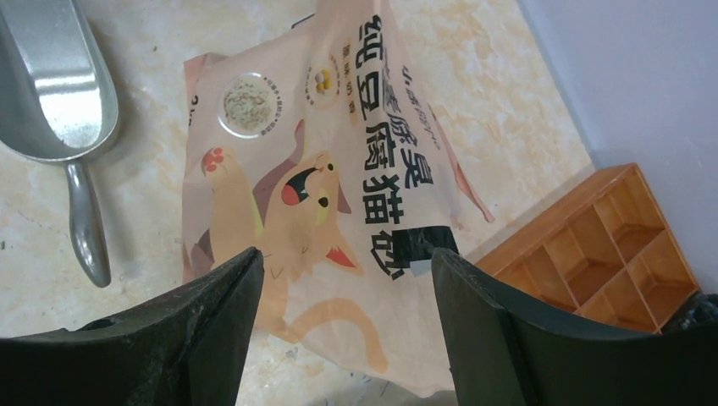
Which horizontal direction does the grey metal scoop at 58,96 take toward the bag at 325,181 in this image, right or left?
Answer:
right
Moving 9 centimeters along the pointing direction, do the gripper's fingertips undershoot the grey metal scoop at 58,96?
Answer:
yep
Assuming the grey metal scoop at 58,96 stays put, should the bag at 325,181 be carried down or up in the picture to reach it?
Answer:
up
